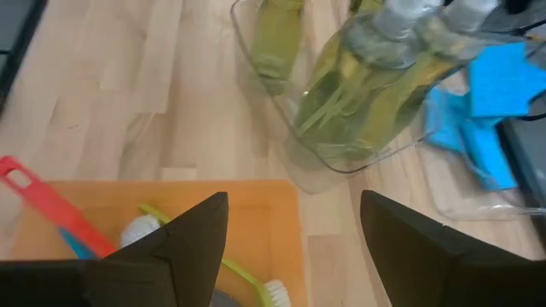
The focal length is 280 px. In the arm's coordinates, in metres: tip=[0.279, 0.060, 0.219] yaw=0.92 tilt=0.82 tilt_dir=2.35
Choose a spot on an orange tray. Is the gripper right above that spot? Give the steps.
Orange tray: at (263, 218)
Where the gripper would land: (250, 259)
Gap right in the image ≈ 0.014 m
Gap up in the image ≈ 0.047 m
Image right, in the arm's axes = (cos(yaw), sin(yaw)) = (cos(0.92), sin(0.92)) = (0.606, 0.796)
Image up, in the arm's axes = (-sin(yaw), cos(yaw)) = (-0.796, 0.606)
Move = gap right * image right + gap up * image up = 0.014 * (0.606, 0.796) + 0.047 * (-0.796, 0.606) = (-0.029, 0.040) m
Goal = tip + move = (0.279, 0.060) + (-0.029, 0.040) = (0.250, 0.100) m
Distance to move = sqrt((-0.029)^2 + 0.040^2) = 0.049 m
Lined up (within 0.02 m)? 0.049 >= 0.02, so no
